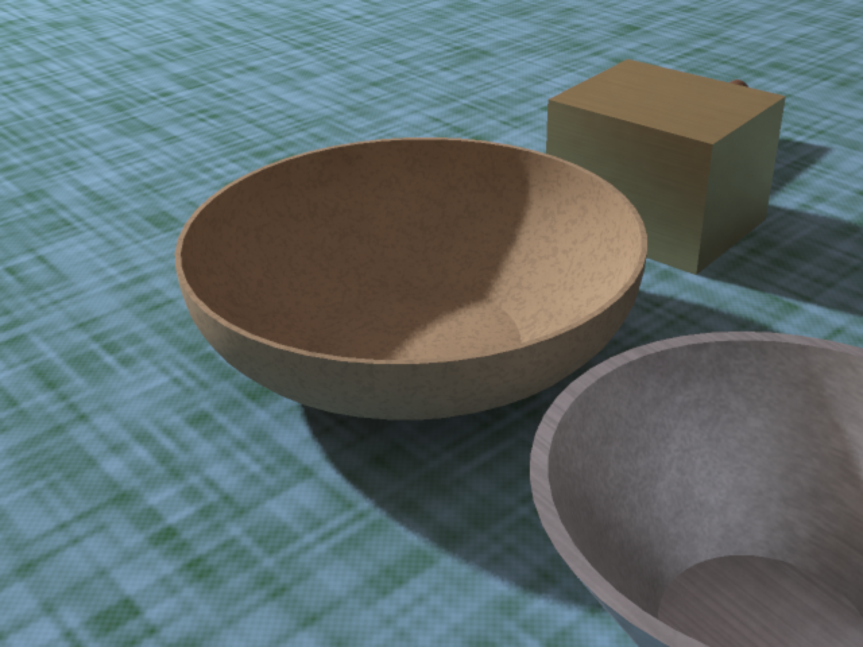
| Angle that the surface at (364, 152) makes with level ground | 88° |
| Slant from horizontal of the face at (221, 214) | 82° |
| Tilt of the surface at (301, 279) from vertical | 58° |
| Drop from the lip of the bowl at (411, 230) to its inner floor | 38 millimeters |
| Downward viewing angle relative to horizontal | 33° |
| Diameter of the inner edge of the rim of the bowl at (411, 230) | 131 millimeters |
